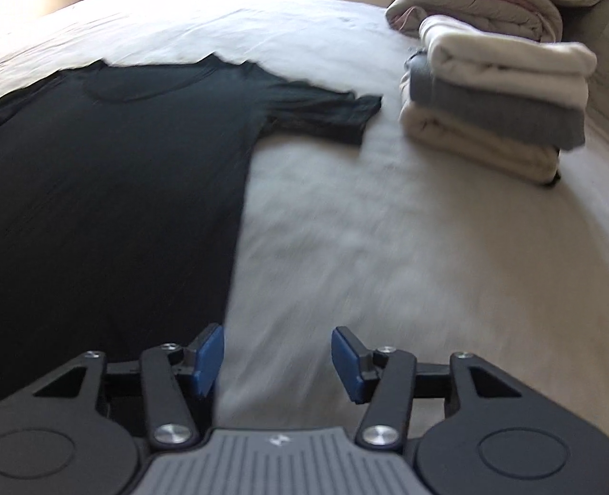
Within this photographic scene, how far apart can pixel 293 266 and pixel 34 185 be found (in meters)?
0.236

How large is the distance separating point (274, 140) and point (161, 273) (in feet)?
0.587

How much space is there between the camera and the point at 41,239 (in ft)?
0.651

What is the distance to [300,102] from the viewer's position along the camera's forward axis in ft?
1.219

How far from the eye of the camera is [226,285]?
19.5cm

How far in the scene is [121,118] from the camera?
32.6cm

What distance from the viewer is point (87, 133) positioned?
11.85 inches

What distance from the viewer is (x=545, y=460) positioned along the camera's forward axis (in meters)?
0.043

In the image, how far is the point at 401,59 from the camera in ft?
1.935

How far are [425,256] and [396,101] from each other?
0.279 metres

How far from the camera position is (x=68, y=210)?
0.724 ft

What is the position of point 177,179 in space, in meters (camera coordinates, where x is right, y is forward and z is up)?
(-0.097, 0.256, 0.052)

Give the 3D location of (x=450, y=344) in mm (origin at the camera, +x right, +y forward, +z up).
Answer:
(84, 185, -55)

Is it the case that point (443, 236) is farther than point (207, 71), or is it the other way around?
point (207, 71)

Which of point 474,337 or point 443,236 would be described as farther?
point 443,236

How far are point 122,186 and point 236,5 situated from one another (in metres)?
0.960

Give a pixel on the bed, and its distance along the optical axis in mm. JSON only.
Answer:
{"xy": [441, 264], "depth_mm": 229}

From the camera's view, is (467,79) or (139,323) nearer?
(139,323)
